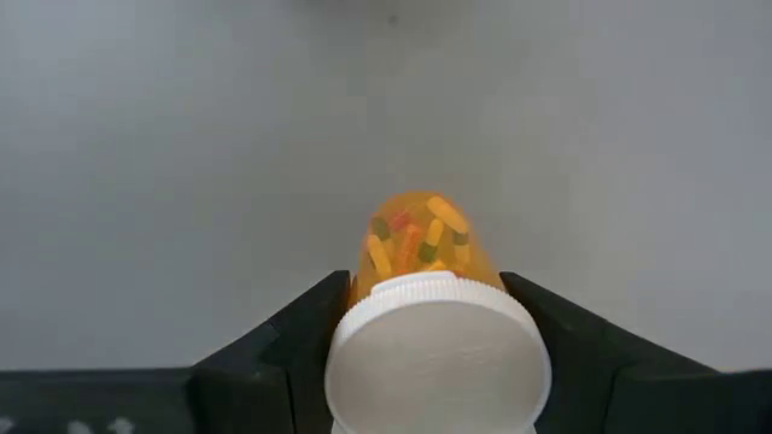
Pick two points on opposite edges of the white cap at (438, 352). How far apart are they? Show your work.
Physical span ≈ 4.0 cm
Endpoints: (329, 352), (545, 352)
Apparent span = 545 − 329 = 216 px
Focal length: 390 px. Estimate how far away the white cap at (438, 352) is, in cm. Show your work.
Depth = focal length × physical span ÷ apparent span = 390 × 4.0 ÷ 216 = 7.2 cm
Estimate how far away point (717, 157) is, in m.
0.19
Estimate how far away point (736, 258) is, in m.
0.20
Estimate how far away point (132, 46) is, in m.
0.17
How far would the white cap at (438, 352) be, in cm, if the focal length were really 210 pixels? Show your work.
Depth = focal length × physical span ÷ apparent span = 210 × 4.0 ÷ 216 = 3.9 cm
